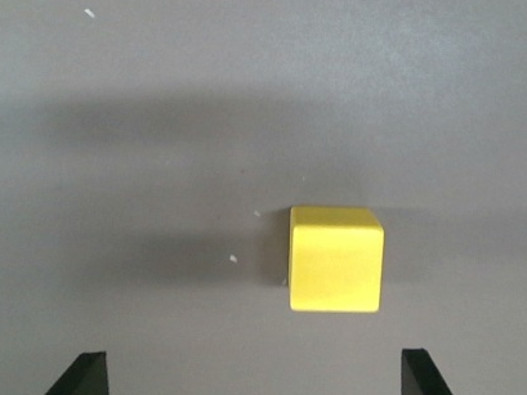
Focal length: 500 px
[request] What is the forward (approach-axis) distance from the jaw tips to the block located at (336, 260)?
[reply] About 0.107m
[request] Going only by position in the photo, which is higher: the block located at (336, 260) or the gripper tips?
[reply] The block located at (336, 260)
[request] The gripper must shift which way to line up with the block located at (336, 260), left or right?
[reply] Right
